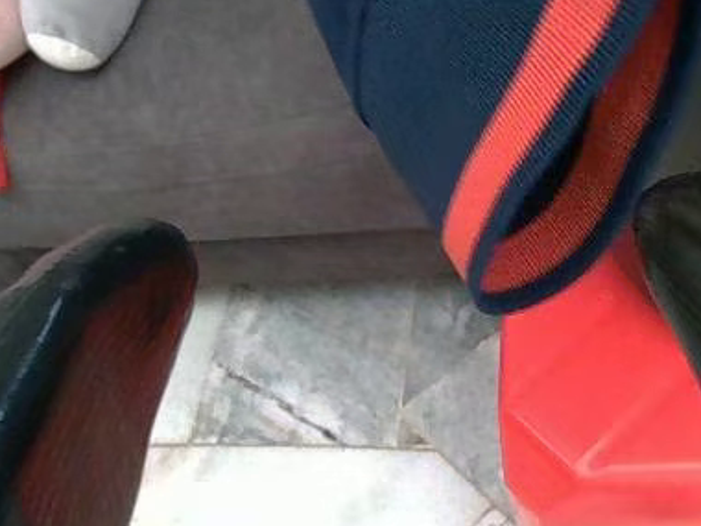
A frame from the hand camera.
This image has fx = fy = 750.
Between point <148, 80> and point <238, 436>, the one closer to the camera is point <148, 80>.
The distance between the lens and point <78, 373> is 6.8 cm.
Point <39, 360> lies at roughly 6.5 cm from the camera.
